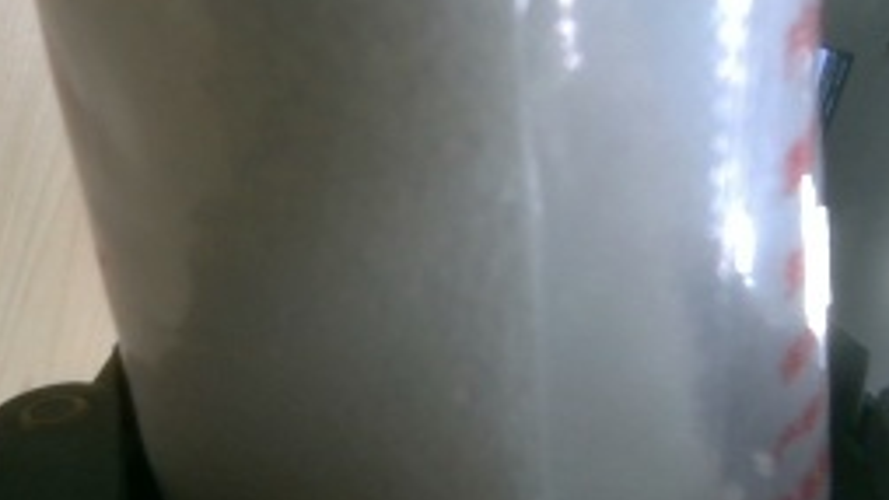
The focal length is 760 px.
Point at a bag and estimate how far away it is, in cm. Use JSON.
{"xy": [428, 183], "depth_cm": 5.8}
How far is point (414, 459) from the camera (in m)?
0.063
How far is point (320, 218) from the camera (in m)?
0.059
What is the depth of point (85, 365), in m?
0.313
